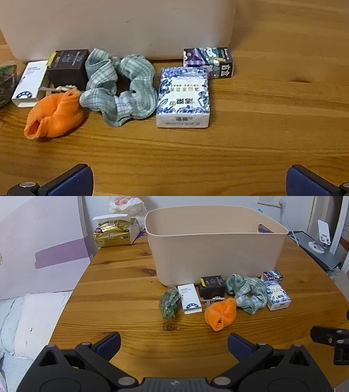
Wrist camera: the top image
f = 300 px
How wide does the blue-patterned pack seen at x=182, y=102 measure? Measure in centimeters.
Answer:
The estimated width of the blue-patterned pack seen at x=182, y=102 is 4.6 centimeters.
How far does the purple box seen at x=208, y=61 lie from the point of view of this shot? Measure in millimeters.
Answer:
Measured from the camera, the purple box seen at x=208, y=61 is 301 millimeters away.
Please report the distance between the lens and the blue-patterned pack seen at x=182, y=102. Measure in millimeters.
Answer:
From the lens, the blue-patterned pack seen at x=182, y=102 is about 264 millimeters away.
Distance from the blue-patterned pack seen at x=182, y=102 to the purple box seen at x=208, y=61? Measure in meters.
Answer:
The actual distance between the purple box seen at x=208, y=61 and the blue-patterned pack seen at x=182, y=102 is close to 0.060 meters.
